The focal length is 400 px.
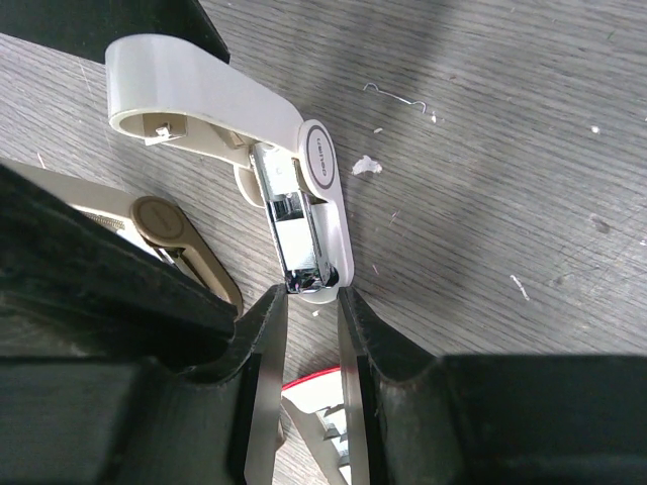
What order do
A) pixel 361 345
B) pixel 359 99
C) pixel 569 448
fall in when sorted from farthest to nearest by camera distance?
pixel 359 99 → pixel 361 345 → pixel 569 448

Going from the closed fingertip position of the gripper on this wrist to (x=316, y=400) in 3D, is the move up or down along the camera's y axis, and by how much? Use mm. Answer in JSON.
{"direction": "down", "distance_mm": 44}

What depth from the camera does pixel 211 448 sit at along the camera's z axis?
0.06 m

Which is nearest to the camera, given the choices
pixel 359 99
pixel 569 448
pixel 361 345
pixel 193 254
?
pixel 569 448

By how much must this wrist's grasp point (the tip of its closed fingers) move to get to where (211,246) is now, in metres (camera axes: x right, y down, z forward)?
(-0.045, -0.018, 0.028)

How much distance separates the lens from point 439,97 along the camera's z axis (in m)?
0.12

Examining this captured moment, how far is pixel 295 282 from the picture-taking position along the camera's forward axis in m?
0.14

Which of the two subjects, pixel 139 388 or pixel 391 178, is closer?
pixel 139 388

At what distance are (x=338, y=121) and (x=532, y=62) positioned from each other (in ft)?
0.20

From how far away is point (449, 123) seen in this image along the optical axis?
125 millimetres

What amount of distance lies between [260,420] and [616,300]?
110mm

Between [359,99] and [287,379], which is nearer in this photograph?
[359,99]

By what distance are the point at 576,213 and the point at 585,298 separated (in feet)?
0.09

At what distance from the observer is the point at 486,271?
13.2 centimetres

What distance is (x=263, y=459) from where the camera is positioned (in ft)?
0.28

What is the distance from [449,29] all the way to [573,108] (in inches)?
1.69

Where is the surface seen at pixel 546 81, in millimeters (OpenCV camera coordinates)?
(65, -47, 112)

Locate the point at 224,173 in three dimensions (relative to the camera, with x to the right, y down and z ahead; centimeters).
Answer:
(-3.9, -3.1, 16.5)

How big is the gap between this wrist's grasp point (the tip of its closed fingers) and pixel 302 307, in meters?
0.02

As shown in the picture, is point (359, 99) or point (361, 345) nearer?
point (361, 345)

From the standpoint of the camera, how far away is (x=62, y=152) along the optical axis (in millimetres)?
203

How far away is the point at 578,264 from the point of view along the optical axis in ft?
0.39

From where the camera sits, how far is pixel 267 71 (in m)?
0.15

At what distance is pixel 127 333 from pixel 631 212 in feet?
0.43

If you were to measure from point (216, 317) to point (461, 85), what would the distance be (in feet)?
0.34

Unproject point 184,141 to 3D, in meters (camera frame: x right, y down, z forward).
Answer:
(-0.037, -0.029, 0.109)

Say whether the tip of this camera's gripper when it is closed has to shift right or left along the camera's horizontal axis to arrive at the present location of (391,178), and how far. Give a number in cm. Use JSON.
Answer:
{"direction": "right", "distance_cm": 2.8}
